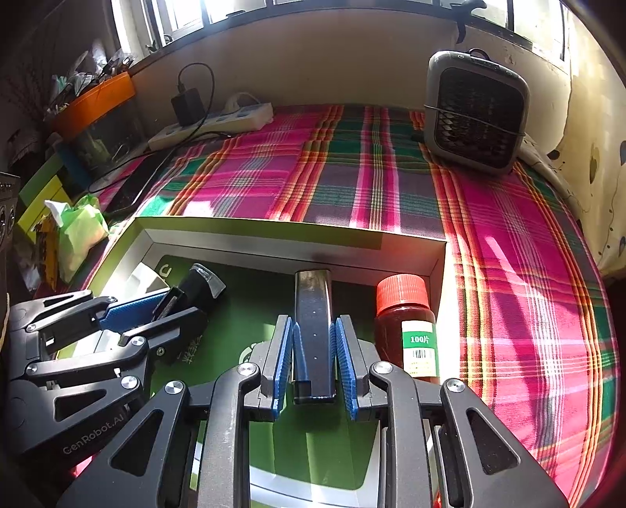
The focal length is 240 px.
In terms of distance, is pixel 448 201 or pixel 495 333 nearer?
pixel 495 333

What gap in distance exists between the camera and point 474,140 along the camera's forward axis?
0.608ft

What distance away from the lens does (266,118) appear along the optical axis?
0.336m

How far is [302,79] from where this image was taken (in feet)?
1.101

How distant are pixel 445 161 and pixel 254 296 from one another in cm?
24.4

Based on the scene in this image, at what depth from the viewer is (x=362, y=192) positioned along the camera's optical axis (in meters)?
0.202

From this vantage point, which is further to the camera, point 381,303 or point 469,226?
point 469,226

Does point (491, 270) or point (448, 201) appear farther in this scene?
point (448, 201)

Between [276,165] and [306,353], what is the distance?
0.202 meters

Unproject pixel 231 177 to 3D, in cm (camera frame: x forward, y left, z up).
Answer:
(24.0, 8.6, 9.2)

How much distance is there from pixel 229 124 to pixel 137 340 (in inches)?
13.63

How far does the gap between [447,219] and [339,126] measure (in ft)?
0.694

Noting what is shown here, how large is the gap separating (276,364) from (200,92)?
1.674 feet

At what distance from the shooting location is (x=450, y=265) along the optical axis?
107mm

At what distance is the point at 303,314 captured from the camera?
0.124 m

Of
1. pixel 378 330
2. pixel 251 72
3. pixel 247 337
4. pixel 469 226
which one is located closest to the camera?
pixel 378 330

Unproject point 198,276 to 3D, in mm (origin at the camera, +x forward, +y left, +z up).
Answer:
(136, 69, -9)

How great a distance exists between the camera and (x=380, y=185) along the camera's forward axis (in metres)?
0.206

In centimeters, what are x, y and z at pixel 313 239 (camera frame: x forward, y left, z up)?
(13.9, -0.1, 1.3)

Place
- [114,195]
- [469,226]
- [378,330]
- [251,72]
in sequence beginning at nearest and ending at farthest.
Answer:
[378,330] → [469,226] → [114,195] → [251,72]

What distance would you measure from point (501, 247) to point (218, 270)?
0.725 feet

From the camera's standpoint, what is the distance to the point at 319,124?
30.7 centimetres

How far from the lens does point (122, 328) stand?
0.111 meters
